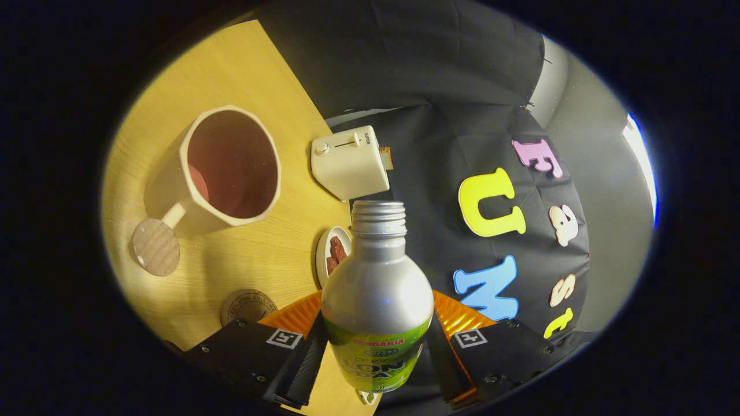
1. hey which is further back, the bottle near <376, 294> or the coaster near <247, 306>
The coaster
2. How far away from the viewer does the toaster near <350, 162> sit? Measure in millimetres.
Around 371 millimetres
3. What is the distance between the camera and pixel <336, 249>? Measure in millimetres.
Around 347 millimetres
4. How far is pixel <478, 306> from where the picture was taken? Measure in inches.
Around 22.3 inches
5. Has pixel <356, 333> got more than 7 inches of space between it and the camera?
No
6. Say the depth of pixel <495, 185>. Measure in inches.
Around 26.5 inches
